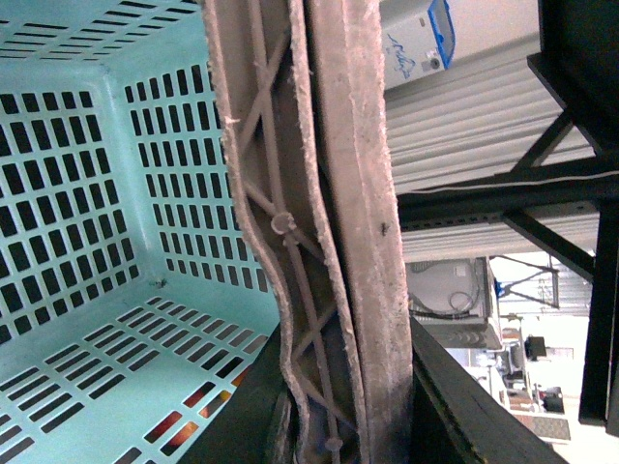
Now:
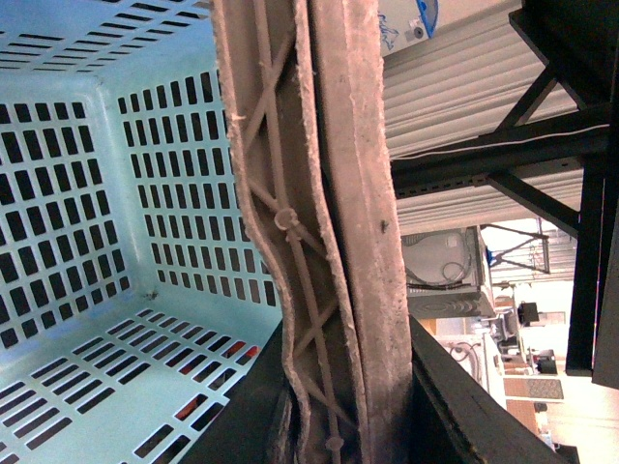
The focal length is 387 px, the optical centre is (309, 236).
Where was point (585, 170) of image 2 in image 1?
[601, 215]
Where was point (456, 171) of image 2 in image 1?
[470, 207]
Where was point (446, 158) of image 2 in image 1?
[461, 193]
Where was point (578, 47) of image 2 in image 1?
[596, 93]
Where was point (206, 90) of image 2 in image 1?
hidden
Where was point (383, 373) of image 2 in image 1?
moved
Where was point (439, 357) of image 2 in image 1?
on the gripper
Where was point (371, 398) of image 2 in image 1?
moved
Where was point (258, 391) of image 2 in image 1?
on the gripper
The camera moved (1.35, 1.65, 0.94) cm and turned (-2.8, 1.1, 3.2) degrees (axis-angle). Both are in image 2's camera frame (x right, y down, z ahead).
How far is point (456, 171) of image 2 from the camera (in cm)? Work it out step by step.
In image 1: (470, 207)
Lens distortion: small
With the camera's turn undone = (470, 207) rotated by (2.8, -1.1, -3.2) degrees = (460, 179)
Shift in y = 179 - 171 = 8 px, too small to triangulate
Estimated depth ≈ 77.7 cm
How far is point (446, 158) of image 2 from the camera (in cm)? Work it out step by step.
In image 1: (461, 193)
Lens distortion: small
With the camera's turn undone = (461, 193) rotated by (2.8, -1.1, -3.2) degrees = (450, 166)
Shift in y = 166 - 158 = 8 px, too small to triangulate
Estimated depth ≈ 78.4 cm
